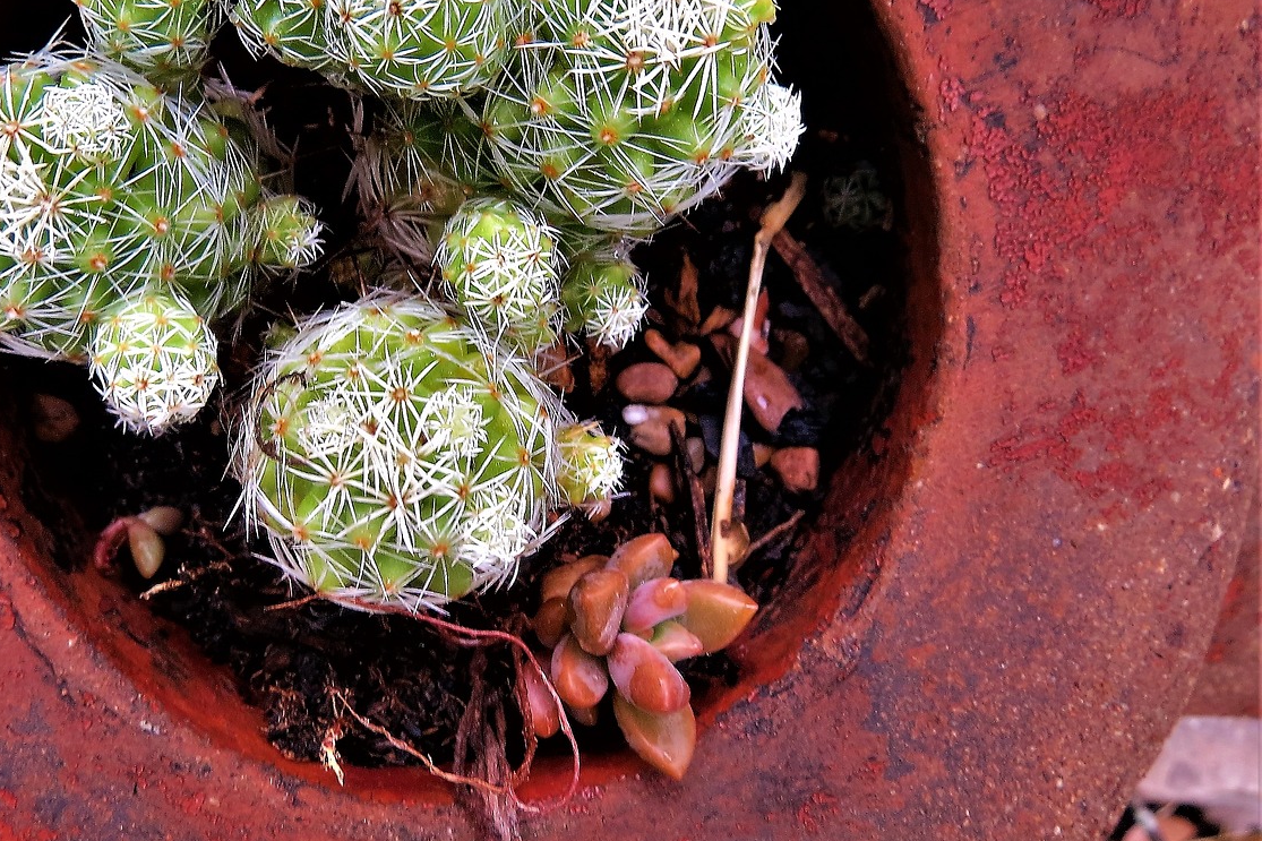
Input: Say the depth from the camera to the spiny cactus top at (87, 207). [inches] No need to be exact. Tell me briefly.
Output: Looks like 7 inches.
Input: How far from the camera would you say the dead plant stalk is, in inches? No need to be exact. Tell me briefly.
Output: 9 inches or so.
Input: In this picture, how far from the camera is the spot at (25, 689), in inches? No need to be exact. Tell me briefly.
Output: About 7 inches.
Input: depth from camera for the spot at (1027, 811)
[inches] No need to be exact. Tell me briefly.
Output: Somewhere near 7 inches.
